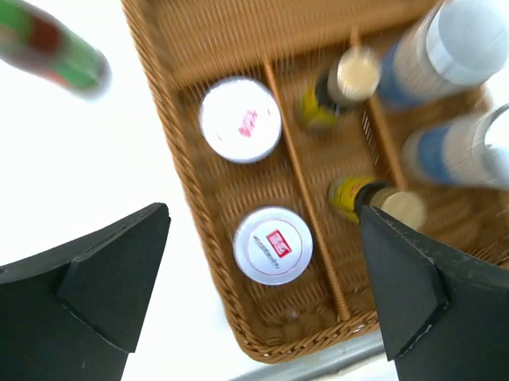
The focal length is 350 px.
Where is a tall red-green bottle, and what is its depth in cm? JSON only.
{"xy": [38, 45], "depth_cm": 25.0}
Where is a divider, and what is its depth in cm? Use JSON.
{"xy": [343, 308], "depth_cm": 31.7}
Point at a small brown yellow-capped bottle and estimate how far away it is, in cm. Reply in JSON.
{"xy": [352, 192], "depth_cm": 27.7}
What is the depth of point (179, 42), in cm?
35.7
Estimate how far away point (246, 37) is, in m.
0.361
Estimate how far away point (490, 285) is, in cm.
6.3
